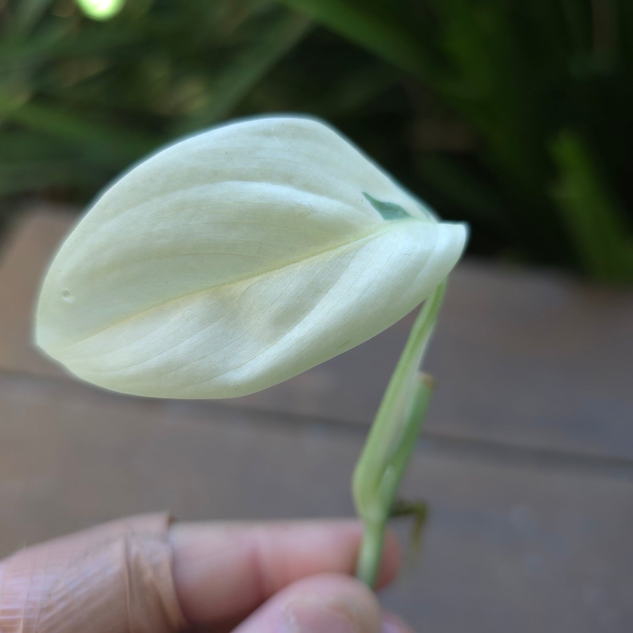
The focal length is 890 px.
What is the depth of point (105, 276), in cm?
12.3
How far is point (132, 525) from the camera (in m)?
0.183
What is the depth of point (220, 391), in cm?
12.5
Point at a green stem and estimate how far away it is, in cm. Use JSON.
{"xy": [392, 439], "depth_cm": 15.0}
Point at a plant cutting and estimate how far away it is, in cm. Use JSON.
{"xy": [254, 282], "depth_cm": 12.5}
